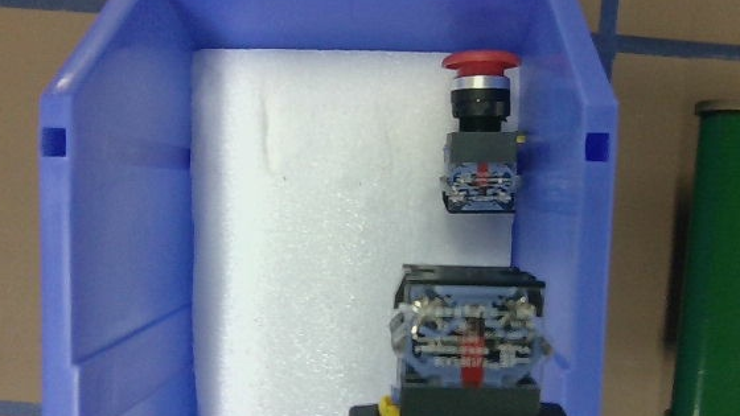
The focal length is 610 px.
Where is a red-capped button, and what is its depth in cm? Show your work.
Position in the image: (471, 62)
Opposite edges: (443, 65), (519, 60)
Apparent span = √((519 - 443)² + (65 - 60)²) = 76 px
Physical span ≈ 3.8 cm
Depth = focal length · physical span / apparent span = 610 · 3.8 / 76 = 30.5 cm
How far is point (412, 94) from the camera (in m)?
0.328
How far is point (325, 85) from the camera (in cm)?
32.7
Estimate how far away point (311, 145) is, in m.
0.324
